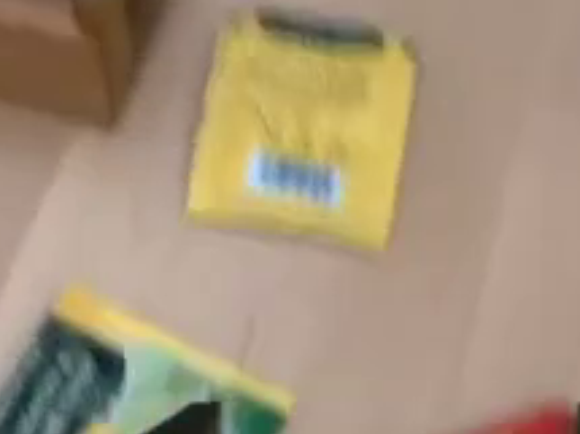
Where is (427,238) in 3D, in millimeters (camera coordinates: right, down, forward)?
(45, 7, 282)

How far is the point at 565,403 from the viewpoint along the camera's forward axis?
0.27m

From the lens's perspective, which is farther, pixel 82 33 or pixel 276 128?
pixel 276 128

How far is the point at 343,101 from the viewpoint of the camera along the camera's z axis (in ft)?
0.95

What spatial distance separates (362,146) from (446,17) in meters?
0.06

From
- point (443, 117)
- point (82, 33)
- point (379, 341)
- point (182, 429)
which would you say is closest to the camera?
point (182, 429)

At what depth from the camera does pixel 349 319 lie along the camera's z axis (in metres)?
0.27

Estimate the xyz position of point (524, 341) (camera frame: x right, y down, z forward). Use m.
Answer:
(0.074, 0.039, 0.271)

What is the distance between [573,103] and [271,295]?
0.420ft

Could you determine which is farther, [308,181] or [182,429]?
[308,181]

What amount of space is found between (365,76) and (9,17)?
0.11 meters

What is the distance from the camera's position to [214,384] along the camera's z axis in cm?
25.7

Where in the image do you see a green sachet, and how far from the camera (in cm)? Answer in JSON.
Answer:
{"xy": [111, 405], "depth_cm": 25.1}

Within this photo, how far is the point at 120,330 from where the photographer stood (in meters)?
0.26

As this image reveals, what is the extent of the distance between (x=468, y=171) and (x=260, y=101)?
0.238 feet

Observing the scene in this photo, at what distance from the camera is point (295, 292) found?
0.27 metres

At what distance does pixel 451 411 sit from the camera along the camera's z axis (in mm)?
261

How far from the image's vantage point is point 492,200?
0.29 meters
